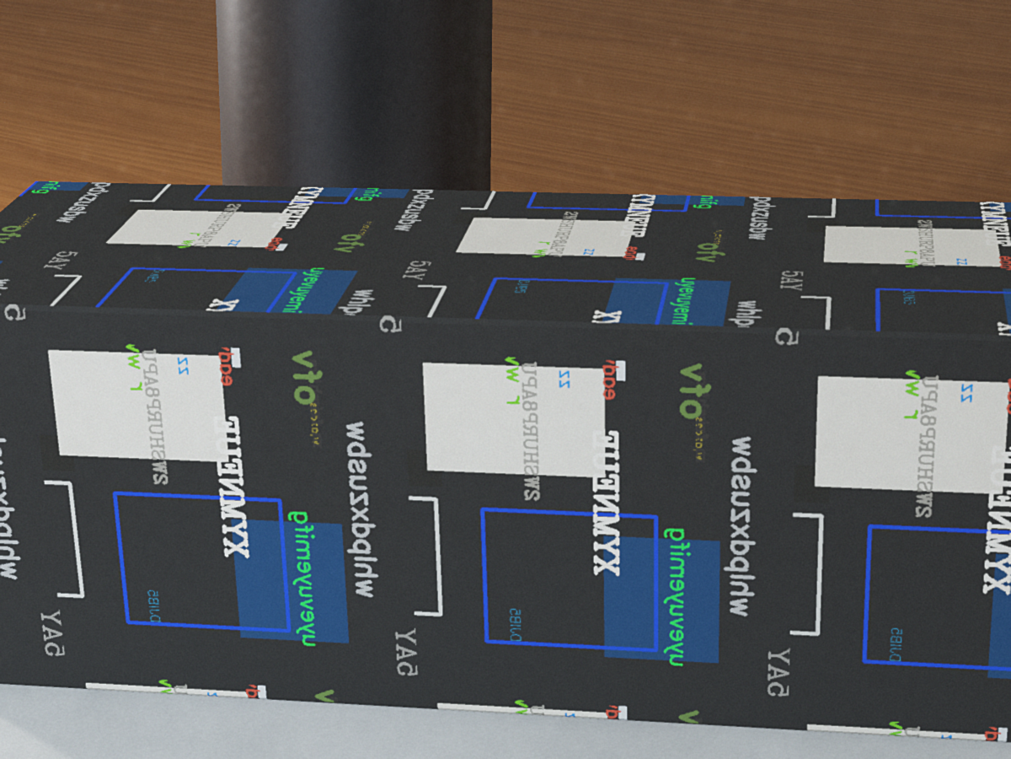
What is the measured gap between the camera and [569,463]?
1.252 feet

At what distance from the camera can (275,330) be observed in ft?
1.248

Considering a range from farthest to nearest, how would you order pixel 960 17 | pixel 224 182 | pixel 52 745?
pixel 960 17 > pixel 224 182 > pixel 52 745

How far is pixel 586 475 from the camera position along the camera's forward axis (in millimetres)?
382

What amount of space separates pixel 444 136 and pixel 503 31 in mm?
987

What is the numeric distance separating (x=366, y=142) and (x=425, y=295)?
20.4 centimetres

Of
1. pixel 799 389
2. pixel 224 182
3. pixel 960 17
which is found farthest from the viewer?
pixel 960 17

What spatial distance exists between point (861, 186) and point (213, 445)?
2.825ft

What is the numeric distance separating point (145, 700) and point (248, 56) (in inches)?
8.93

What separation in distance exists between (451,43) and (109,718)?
242 millimetres

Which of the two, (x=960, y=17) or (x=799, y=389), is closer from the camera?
(x=799, y=389)

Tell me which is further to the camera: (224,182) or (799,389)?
(224,182)

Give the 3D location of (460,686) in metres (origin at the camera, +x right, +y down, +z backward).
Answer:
(-0.008, 0.056, -0.402)

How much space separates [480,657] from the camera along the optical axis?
1.309 feet

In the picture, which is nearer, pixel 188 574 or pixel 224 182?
pixel 188 574

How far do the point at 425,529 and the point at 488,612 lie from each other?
0.019m

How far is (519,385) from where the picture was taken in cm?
37.7

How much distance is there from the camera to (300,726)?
0.401 metres

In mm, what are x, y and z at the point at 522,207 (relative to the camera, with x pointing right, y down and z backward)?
(3, -34, -430)

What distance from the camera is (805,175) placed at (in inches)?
48.36

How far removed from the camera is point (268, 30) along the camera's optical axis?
578mm

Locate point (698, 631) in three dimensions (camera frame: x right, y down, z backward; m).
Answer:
(0.034, 0.045, -0.390)

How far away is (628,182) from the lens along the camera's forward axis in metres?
1.225
